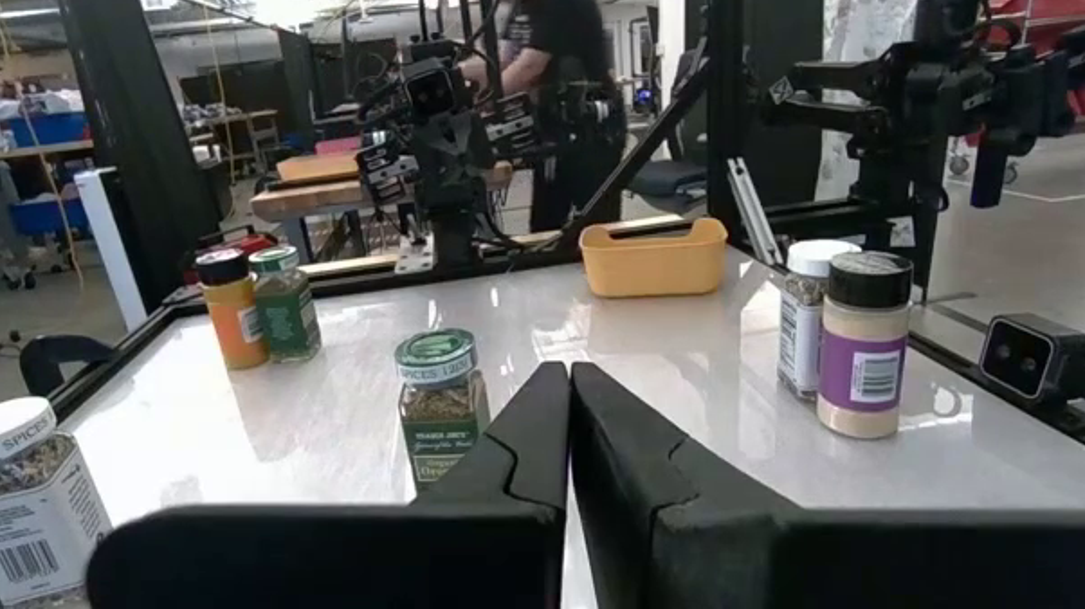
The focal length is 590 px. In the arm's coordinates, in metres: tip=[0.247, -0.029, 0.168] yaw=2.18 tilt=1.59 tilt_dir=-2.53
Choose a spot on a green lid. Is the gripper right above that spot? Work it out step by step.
Green lid: at (437, 354)
Where the gripper would land: below the picture
Offset right in the picture ≈ -0.063 m
Offset up in the picture ≈ 0.182 m
Picture right, in the arm's axes = (cos(yaw), sin(yaw)) = (cos(2.18), sin(2.18)) = (-0.572, 0.820)
Picture up, in the arm's axes = (-sin(yaw), cos(yaw)) = (-0.820, -0.572)
Move = offset right * picture right + offset up * picture up = -0.063 * (-0.572, 0.820) + 0.182 * (-0.820, -0.572) = (-0.113, -0.156) m
Goal = tip + move = (0.247, -0.029) + (-0.113, -0.156) = (0.134, -0.185) m
Distance to move = sqrt((-0.113)^2 + (-0.156)^2) = 0.193 m
Lined up (within 0.02 m)? 0.193 >= 0.02, so no
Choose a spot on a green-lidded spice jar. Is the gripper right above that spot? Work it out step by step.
Green-lidded spice jar: at (446, 417)
Where the gripper would land: below the picture
Offset right in the picture ≈ -0.063 m
Offset up in the picture ≈ 0.172 m
Picture right, in the arm's axes = (cos(yaw), sin(yaw)) = (cos(2.18), sin(2.18)) = (-0.572, 0.820)
Picture up, in the arm's axes = (-sin(yaw), cos(yaw)) = (-0.820, -0.572)
Move = offset right * picture right + offset up * picture up = -0.063 * (-0.572, 0.820) + 0.172 * (-0.820, -0.572) = (-0.105, -0.150) m
Goal = tip + move = (0.247, -0.029) + (-0.105, -0.150) = (0.142, -0.179) m
Distance to move = sqrt((-0.105)^2 + (-0.150)^2) = 0.183 m
Lined up (within 0.02 m)? 0.183 >= 0.02, so no
